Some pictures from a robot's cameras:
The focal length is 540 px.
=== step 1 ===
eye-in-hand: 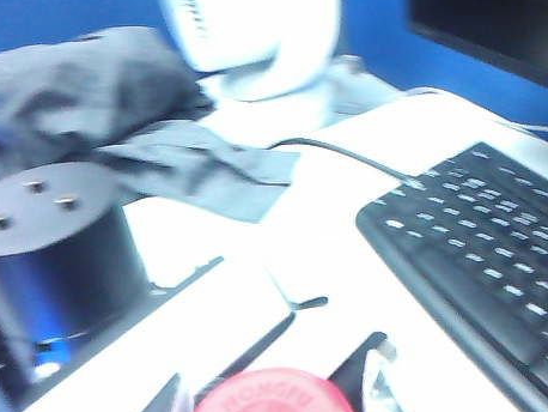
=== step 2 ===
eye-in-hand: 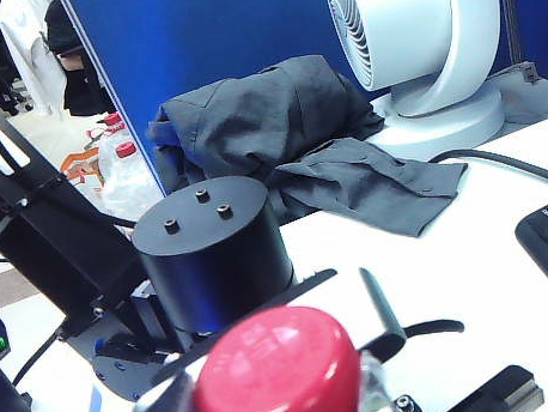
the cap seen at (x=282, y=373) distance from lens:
9.3cm
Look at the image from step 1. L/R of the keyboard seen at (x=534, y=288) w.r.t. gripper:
right
